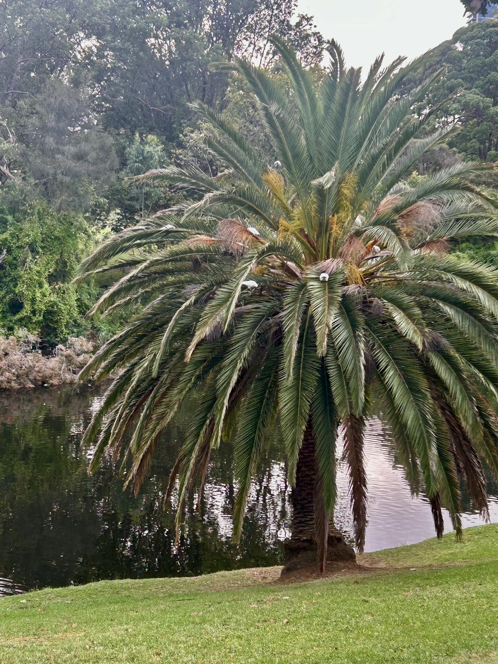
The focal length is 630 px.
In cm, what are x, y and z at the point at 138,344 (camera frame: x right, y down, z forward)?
(-187, 21, 1062)

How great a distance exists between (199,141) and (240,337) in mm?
3672

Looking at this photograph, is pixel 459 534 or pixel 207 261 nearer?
pixel 459 534

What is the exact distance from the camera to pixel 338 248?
9867 mm

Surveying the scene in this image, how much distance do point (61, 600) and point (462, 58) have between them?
45.0 m

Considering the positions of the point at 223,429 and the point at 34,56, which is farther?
the point at 34,56

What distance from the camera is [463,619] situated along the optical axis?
649cm

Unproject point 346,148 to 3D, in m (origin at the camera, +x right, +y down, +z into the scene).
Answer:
(1.52, -2.85, 9.77)

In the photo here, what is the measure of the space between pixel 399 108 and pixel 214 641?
7.79 m

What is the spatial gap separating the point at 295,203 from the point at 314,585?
21.1 ft

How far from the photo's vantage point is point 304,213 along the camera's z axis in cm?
988

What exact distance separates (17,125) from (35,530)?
1280 inches

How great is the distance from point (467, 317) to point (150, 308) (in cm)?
503

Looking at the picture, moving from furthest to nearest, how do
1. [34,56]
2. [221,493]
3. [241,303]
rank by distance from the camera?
[34,56] → [221,493] → [241,303]

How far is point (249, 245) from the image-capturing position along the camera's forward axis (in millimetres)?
10227

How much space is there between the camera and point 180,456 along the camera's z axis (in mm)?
9461

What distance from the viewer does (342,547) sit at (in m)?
10.8

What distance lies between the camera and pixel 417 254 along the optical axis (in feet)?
30.2

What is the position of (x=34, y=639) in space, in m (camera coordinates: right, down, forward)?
(-2.45, 3.52, 7.18)

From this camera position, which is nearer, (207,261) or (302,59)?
(207,261)

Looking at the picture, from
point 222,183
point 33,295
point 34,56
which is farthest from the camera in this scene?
point 34,56

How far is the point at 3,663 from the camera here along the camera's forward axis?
6152mm

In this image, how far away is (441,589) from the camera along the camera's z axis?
793 centimetres
